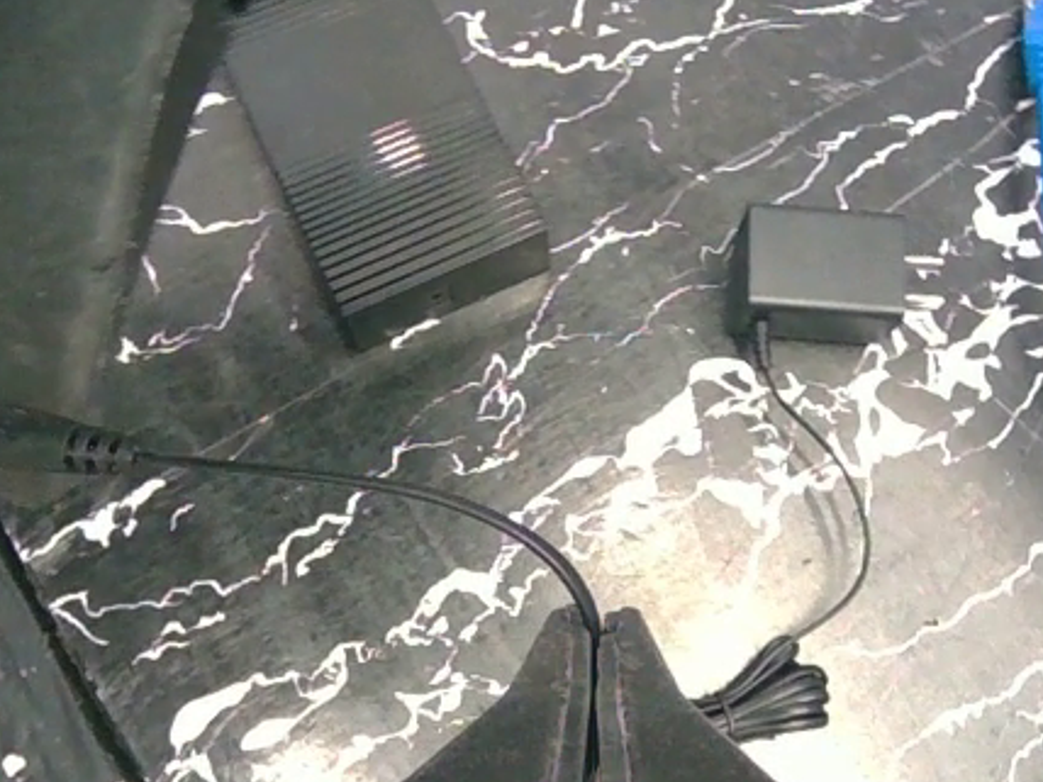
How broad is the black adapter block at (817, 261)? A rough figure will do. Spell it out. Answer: five centimetres
